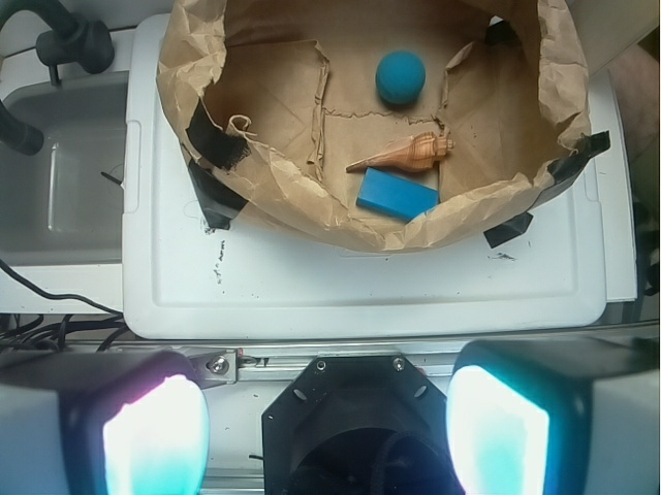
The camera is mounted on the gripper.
[request] Give the depth of the surface at (223, 256) relative to the camera. Answer in a sentence.
[reply] Looking through the camera, the surface at (223, 256) is about 28.6 cm away.
[request] Is distance camera to the white counter at pixel (362, 278) smaller than 70 cm? True or false?
[reply] true
[request] Work out how far the surface at (618, 282) is from the camera's viewpoint. Answer in a sentence.
[reply] The distance from the camera to the surface at (618, 282) is 27.8 cm.
[request] Does the surface at (568, 143) lie farther from the camera than the surface at (244, 422)? True or false?
[reply] false
[request] In this picture, how far from the camera is the surface at (113, 89)? Answer in a sentence.
[reply] Along the camera's viewing axis, the surface at (113, 89) is 31.8 cm out.
[request] Estimate the distance from the camera to the surface at (191, 291). Tell me briefly.
[reply] The scene depth at the surface at (191, 291) is 28.6 cm.
[request] How far away from the viewer does the surface at (653, 175) sit? Answer in a sentence.
[reply] Measured from the camera, the surface at (653, 175) is 28.2 cm away.
